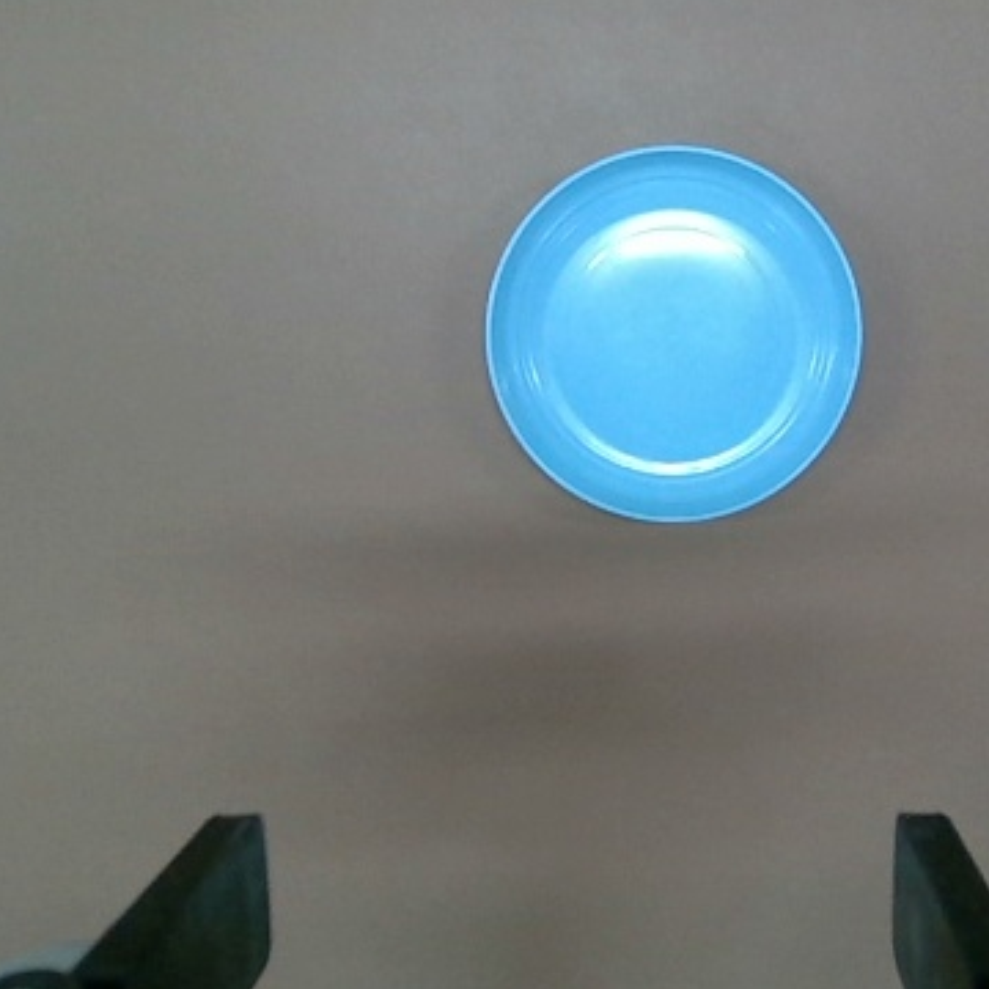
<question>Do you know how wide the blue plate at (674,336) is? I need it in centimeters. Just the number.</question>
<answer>19.9</answer>
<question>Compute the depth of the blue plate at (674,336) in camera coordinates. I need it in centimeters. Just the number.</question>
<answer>57.6</answer>
